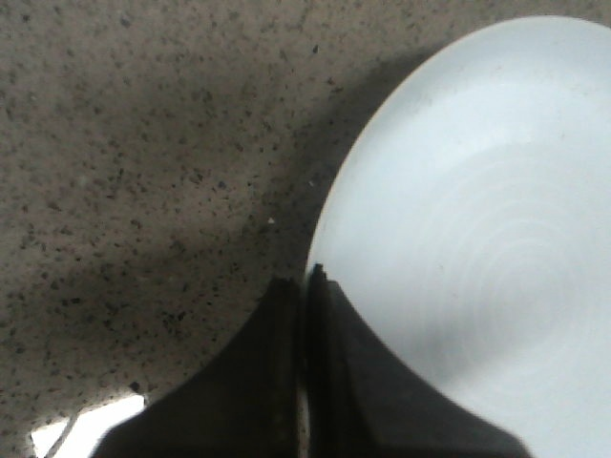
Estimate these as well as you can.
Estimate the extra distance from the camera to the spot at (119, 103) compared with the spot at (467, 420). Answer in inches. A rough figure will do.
around 4 in

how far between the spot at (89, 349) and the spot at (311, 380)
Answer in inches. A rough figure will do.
around 3 in

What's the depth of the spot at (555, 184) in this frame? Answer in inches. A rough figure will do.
around 7 in

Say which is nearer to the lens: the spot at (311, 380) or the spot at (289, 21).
the spot at (311, 380)

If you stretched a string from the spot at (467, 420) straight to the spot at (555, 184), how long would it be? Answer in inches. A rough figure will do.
around 6 in

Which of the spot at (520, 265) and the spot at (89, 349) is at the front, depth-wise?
the spot at (89, 349)

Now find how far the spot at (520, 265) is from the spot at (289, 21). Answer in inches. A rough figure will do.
around 5 in

